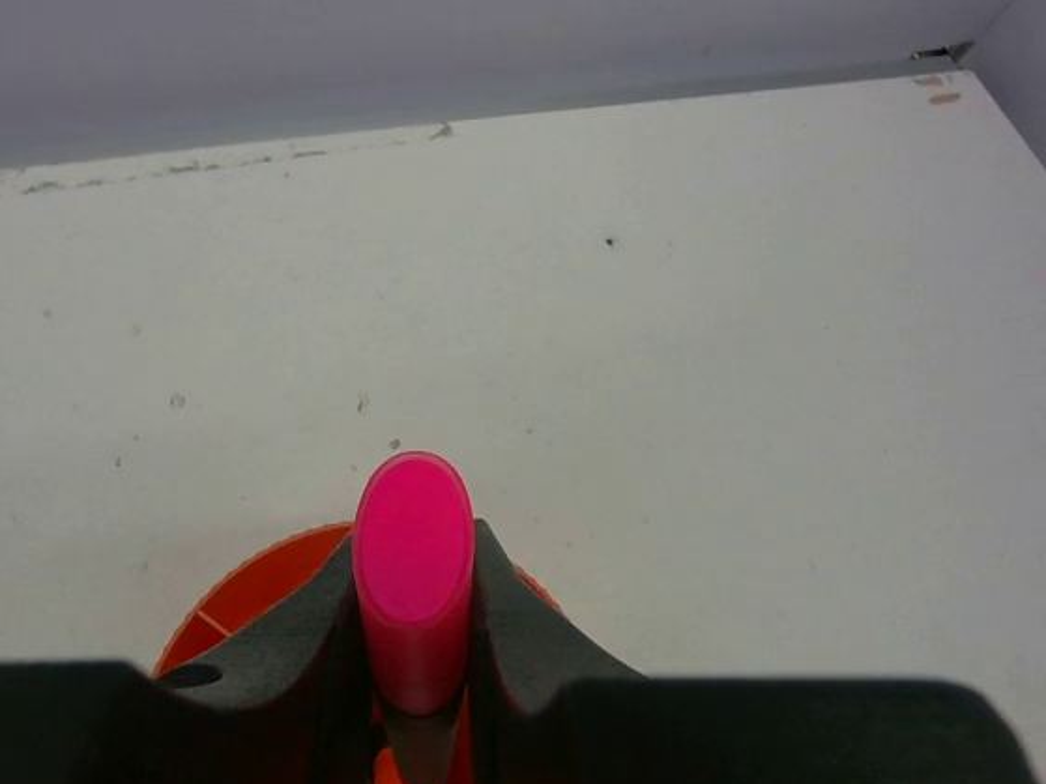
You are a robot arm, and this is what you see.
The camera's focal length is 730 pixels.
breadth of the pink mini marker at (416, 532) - 1.4 cm
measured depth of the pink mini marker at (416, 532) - 9.3 cm
